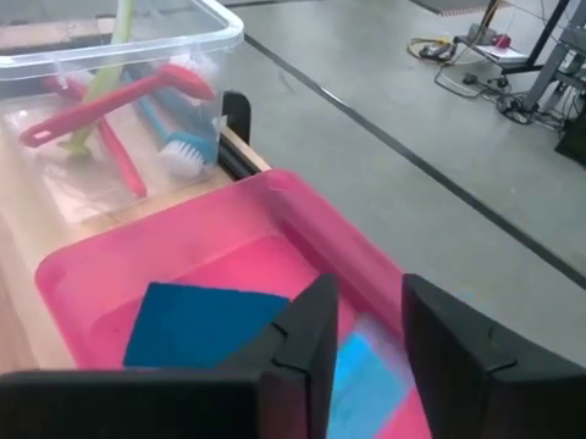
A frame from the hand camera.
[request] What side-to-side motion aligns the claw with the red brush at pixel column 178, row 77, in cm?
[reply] Just about 12.6 cm left.
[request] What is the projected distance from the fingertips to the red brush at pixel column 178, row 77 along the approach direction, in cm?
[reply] Roughly 21.8 cm ahead of the tips.
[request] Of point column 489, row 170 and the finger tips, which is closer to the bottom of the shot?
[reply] The finger tips are closer to the bottom edge than point column 489, row 170.
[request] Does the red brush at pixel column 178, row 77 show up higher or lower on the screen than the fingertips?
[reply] The red brush at pixel column 178, row 77 is higher in the picture.
